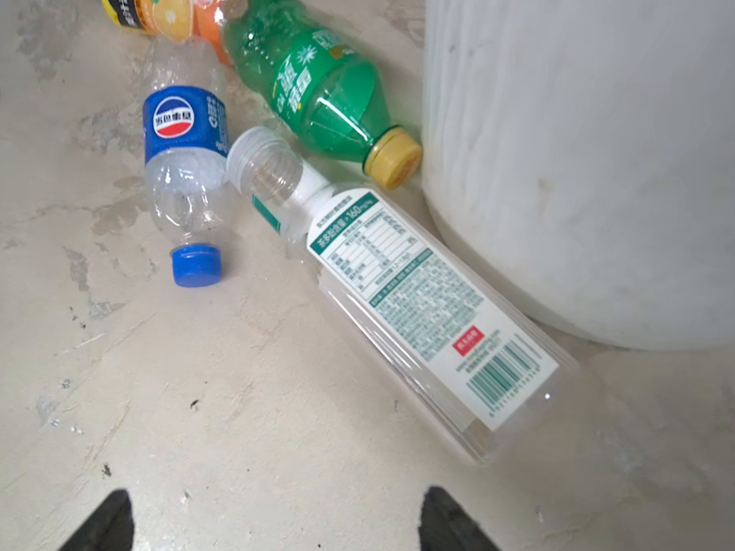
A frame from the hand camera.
Check which of the surface at (x=573, y=72) and the surface at (x=408, y=538) is farther from the camera. Format: JSON Answer: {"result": "surface at (x=408, y=538)"}
Straight-line distance, the bin at (x=646, y=117) to the surface at (x=59, y=48), in inches? Roughly is fine. Format: JSON Answer: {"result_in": 18}
If I'm looking through this camera, how far away is the bin at (x=646, y=117), in inches? Roughly is fine. Format: JSON Answer: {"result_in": 5}
How far from the camera would you say the surface at (x=627, y=535) is, in inches? Roughly is fine. Format: JSON Answer: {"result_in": 8}
